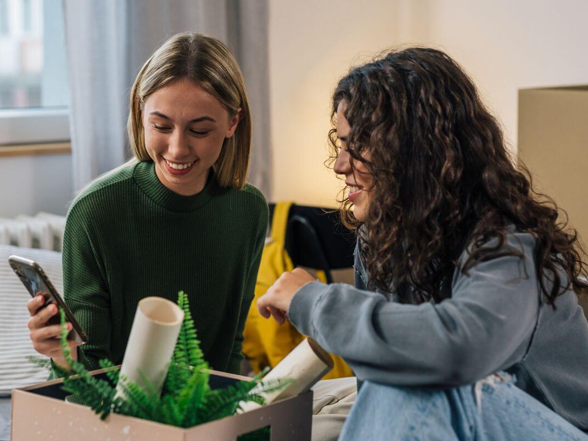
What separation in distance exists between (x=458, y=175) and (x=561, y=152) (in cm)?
114

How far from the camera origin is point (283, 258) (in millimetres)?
2553

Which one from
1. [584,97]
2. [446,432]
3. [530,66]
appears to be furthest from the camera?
[530,66]

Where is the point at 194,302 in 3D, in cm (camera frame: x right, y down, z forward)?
(-18, 15, 150)

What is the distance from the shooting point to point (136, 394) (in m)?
0.90

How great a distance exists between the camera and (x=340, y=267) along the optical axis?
2713mm

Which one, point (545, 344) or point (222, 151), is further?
point (222, 151)

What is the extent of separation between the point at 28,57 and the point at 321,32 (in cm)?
108

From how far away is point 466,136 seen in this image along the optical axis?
3.43ft

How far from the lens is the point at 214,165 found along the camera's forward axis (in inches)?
59.3

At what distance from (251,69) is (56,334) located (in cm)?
174

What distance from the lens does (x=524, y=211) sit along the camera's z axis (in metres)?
1.03

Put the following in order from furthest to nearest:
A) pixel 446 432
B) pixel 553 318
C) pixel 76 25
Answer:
1. pixel 76 25
2. pixel 553 318
3. pixel 446 432

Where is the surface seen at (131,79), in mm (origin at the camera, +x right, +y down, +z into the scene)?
(-490, -426, 2489)

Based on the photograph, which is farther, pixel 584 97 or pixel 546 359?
pixel 584 97

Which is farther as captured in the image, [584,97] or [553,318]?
[584,97]

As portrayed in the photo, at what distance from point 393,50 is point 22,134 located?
1.64 metres

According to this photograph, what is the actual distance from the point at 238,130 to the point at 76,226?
33cm

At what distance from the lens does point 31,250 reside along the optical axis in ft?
7.05

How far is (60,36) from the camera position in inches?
102

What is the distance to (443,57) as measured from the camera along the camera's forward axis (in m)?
1.08

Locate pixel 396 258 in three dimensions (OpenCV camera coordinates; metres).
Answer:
(0.13, 0.05, 1.08)

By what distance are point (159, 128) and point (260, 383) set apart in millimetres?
530
